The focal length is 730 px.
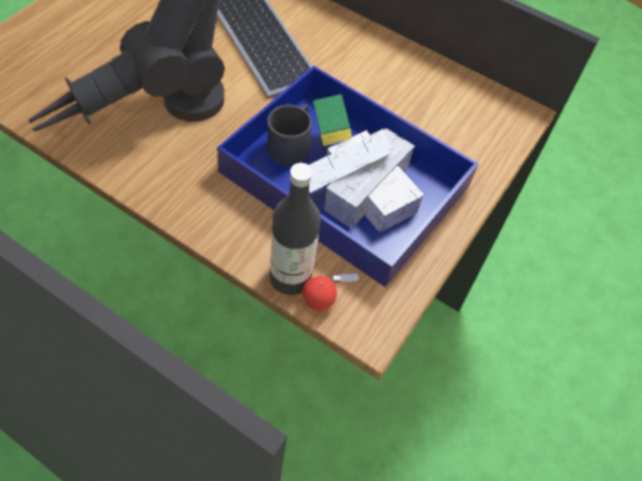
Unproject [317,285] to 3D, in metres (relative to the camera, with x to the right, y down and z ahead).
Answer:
(-0.005, 0.075, 1.234)

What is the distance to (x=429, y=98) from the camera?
62.07 inches

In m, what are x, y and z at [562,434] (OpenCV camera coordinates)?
(0.704, 0.563, 2.173)

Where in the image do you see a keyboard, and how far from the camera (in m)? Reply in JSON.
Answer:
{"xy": [261, 39], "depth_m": 1.611}

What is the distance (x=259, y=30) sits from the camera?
1.629 meters

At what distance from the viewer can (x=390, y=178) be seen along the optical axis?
4.479 feet

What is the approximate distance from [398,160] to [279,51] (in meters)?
0.422

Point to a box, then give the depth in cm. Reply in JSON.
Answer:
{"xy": [348, 159], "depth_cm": 133.2}

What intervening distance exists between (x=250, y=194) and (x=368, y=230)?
0.237 metres

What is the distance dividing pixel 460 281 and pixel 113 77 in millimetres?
1306

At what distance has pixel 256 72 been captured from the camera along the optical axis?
5.104ft

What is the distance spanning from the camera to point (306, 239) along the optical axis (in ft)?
3.735

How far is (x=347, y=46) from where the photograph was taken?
5.403 ft

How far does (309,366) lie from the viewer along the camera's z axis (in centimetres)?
221.7

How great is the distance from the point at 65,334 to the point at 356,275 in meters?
0.636

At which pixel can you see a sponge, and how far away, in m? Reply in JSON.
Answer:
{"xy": [332, 119], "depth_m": 1.390}

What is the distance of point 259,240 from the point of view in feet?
4.388
